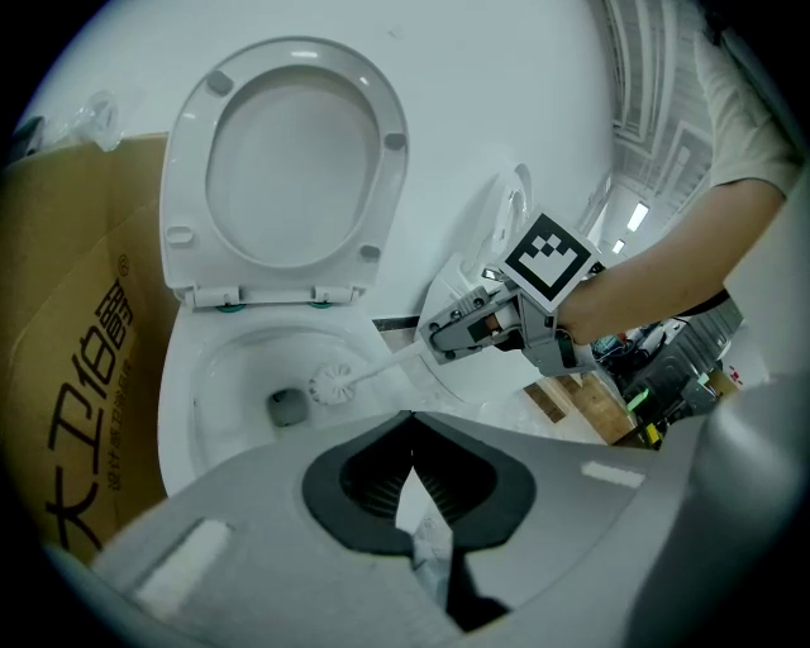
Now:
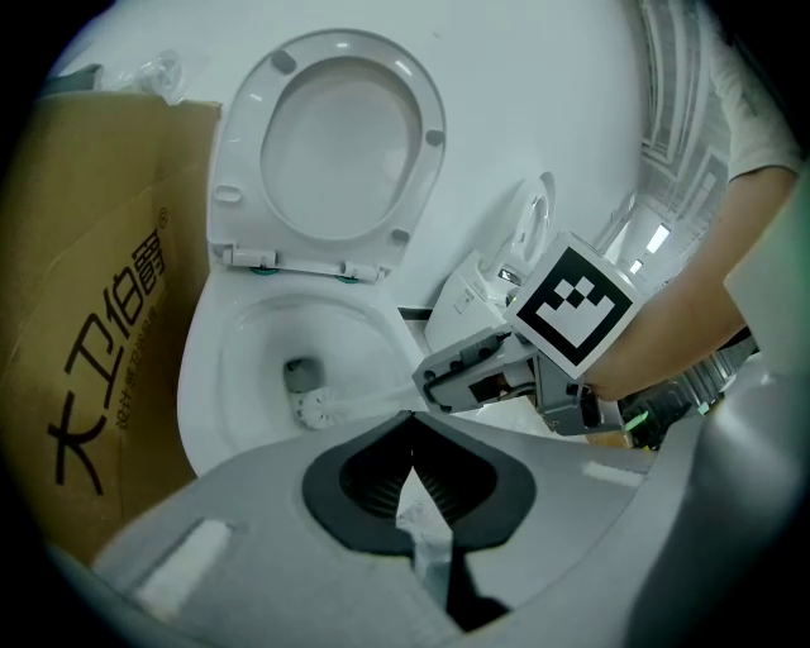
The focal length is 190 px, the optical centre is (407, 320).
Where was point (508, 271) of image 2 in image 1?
[491, 270]
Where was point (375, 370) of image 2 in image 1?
[361, 396]
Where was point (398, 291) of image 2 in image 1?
[376, 307]
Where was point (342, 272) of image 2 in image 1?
[313, 298]
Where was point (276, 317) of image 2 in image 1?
[251, 353]
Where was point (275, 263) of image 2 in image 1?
[240, 299]
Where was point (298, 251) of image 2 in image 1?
[262, 283]
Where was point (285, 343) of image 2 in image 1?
[263, 379]
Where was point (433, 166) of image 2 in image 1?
[397, 172]
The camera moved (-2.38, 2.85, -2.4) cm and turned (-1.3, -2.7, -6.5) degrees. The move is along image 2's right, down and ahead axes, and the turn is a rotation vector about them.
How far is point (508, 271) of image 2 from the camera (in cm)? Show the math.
In image 1: (491, 270)
Lens distortion: too large to triangulate
Estimated depth ≈ 76.3 cm
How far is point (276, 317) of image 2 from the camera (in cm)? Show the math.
In image 1: (251, 353)
Lens distortion: too large to triangulate
Estimated depth ≈ 33.5 cm
